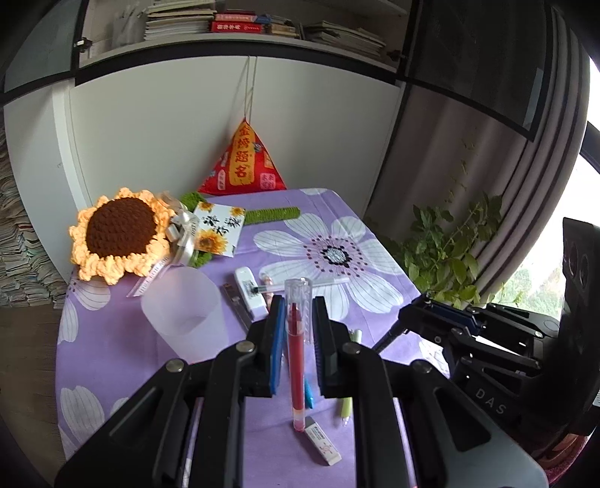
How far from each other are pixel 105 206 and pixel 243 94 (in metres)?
0.439

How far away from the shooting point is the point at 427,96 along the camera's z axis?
24.14 inches

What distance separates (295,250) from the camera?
15.06 inches

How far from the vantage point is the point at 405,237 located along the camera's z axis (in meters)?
0.876

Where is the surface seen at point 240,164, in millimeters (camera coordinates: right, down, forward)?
(-143, -188, 503)

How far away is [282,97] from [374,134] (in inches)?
14.95

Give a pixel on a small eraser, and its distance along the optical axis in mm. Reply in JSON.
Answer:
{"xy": [322, 439], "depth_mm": 171}

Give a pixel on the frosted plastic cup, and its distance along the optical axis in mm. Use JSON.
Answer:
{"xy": [179, 304], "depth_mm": 193}

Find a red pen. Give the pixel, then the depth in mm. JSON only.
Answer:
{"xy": [295, 360], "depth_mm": 124}

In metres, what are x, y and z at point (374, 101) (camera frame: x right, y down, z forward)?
(0.249, -0.490, 0.645)

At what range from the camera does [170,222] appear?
31.8 cm

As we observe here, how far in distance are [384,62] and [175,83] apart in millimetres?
720

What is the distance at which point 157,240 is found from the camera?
30.5 cm

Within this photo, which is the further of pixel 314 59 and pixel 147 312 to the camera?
pixel 314 59

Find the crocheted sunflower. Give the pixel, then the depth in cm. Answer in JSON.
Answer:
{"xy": [120, 232], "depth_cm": 25.3}

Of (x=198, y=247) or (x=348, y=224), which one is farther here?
(x=348, y=224)

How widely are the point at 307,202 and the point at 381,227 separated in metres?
0.605

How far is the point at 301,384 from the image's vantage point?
13.0 centimetres

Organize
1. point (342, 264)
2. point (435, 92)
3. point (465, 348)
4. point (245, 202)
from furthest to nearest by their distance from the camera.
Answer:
point (435, 92) > point (245, 202) > point (342, 264) > point (465, 348)

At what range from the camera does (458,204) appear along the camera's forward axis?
583 mm

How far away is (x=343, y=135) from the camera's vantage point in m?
0.703
